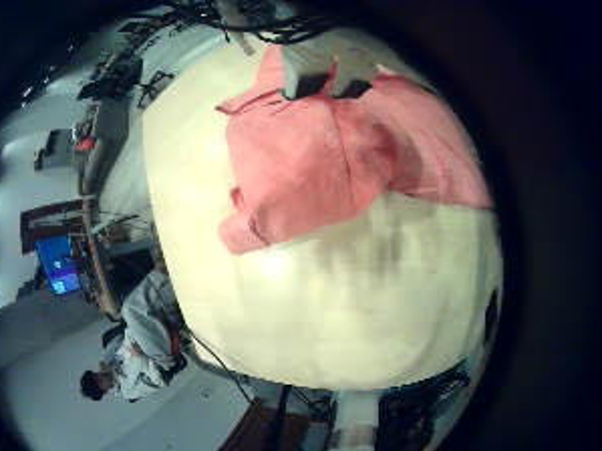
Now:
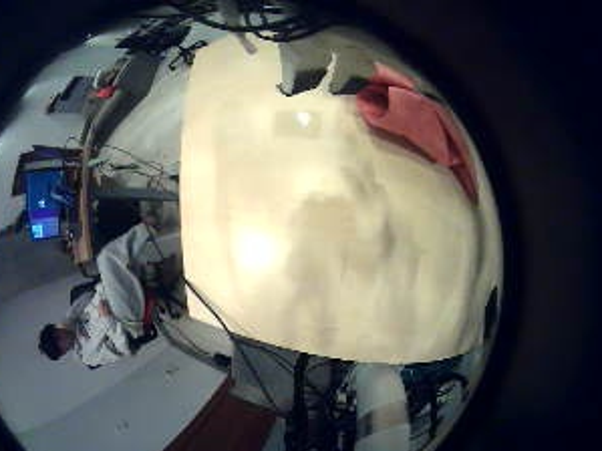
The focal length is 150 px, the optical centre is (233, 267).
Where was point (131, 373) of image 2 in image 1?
[169, 400]
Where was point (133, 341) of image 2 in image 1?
[166, 372]
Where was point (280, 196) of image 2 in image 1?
[234, 282]
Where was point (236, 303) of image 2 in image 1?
[227, 351]
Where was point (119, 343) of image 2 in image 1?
[154, 377]
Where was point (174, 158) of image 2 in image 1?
hidden
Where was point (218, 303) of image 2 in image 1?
[216, 350]
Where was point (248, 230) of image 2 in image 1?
[220, 305]
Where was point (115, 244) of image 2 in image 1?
[134, 296]
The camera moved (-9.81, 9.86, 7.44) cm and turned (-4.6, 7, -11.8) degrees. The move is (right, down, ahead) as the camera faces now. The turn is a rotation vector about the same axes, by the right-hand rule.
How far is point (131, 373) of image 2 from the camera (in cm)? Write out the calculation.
Same point in image 1: (169, 400)
Lens distortion: too large to triangulate
Depth by eye ~ 118.8 cm
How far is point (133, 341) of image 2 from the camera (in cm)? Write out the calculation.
Same point in image 1: (166, 372)
Lens distortion: too large to triangulate
Depth by eye ~ 89.0 cm
